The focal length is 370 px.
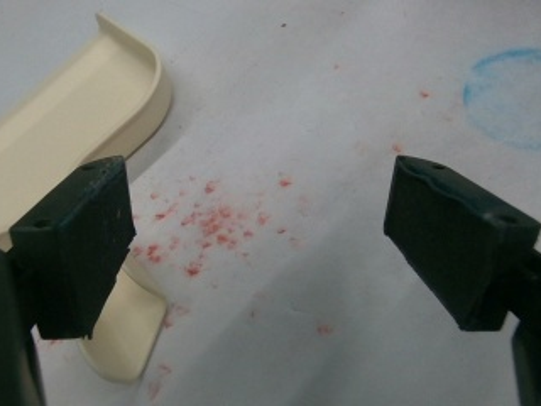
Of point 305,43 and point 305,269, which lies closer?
point 305,269

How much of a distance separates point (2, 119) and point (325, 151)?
19.4 cm

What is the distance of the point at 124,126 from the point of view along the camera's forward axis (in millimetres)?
160

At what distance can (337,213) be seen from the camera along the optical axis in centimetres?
14.1

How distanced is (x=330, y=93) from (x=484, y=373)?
11.9cm

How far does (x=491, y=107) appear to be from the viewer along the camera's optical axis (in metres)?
0.15

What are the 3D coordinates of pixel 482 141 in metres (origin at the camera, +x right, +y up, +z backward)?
(0.079, 0.023, -0.144)

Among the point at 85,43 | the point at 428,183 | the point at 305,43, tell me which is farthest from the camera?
the point at 85,43

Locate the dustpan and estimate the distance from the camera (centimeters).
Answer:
(16, 178), 18.5 centimeters

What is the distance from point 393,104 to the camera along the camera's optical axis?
15.9 cm

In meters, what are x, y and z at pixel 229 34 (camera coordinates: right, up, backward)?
(-0.023, 0.093, -0.202)

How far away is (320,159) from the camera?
0.504ft

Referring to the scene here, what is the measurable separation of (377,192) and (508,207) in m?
0.06

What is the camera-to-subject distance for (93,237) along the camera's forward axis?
8.0 cm

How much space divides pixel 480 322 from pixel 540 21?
147 mm

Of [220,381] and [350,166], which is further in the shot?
[350,166]

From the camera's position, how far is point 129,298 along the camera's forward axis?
0.14 meters

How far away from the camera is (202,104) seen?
0.598 ft
